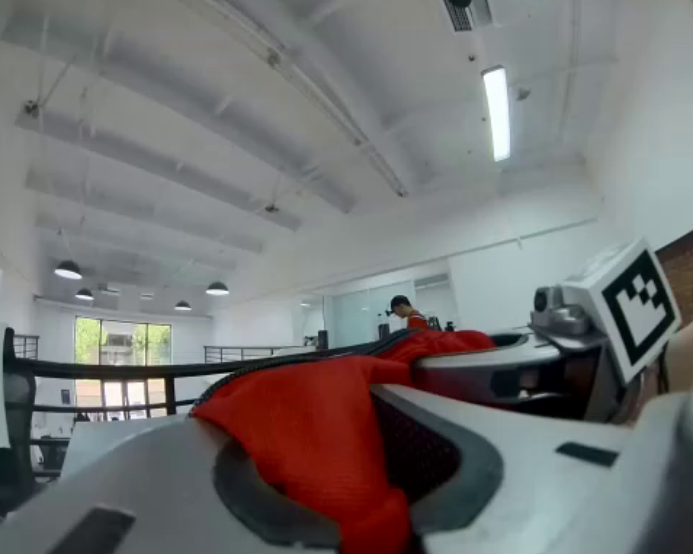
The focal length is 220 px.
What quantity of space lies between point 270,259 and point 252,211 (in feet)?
5.749

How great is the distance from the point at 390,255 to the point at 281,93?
9.619ft

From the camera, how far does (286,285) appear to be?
515.8 cm

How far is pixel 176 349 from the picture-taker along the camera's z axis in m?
6.471

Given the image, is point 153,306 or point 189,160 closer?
point 189,160

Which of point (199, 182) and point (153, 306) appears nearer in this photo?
point (199, 182)

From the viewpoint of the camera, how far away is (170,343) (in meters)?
6.590

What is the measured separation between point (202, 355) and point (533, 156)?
10545mm

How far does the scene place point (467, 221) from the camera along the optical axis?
3.135 meters

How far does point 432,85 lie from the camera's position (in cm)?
187.6

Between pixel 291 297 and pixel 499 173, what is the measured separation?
5086mm

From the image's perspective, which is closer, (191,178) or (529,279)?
(529,279)

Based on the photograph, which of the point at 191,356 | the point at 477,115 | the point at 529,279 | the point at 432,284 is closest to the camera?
the point at 477,115

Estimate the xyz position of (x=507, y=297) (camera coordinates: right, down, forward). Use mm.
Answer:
(2314, 300, 2726)

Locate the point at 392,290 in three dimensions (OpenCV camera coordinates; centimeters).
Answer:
(125.9, 35.7, 584.8)

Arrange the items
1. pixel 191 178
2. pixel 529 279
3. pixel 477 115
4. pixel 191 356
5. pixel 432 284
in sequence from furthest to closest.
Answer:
pixel 191 356
pixel 432 284
pixel 191 178
pixel 529 279
pixel 477 115

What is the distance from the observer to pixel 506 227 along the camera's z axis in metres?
2.787

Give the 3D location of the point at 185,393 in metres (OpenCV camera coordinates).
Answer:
(-5.744, 4.164, 6.280)

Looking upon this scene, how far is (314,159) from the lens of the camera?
123.27 inches

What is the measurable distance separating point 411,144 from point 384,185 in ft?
3.500

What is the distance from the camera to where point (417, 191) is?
3604 mm

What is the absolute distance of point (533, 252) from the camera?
255.5cm

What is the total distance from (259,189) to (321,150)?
151.0 cm
